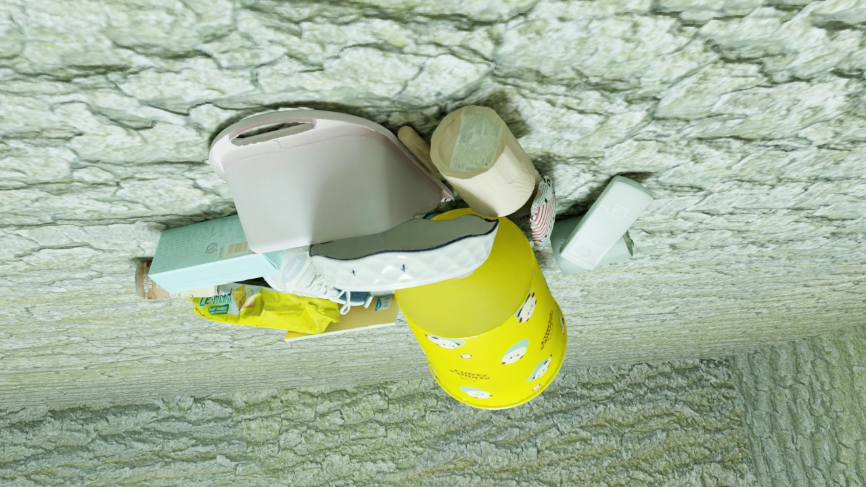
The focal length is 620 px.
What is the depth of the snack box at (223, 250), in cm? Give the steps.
Endpoints: (149, 276), (282, 251)
Physical size ≈ 17.9 cm
Size in pixels = √((282 − 149)² + (276 − 251)²) = 135 px
Depth = focal length × physical size / size in pixels = 620 × 17.9 / 135 = 82.2 cm
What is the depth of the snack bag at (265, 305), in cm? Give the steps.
Endpoints: (190, 299), (339, 317)
Physical size ≈ 25.3 cm
Size in pixels = √((339 − 190)² + (317 − 299)²) = 150 px
Depth = focal length × physical size / size in pixels = 620 × 25.3 / 150 = 104.6 cm
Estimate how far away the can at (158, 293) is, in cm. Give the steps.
Endpoints: (137, 286), (217, 286)
Physical size ≈ 12.4 cm
Size in pixels = 217 − 137 = 80 px
Depth = focal length × physical size / size in pixels = 620 × 12.4 / 80 = 96.1 cm
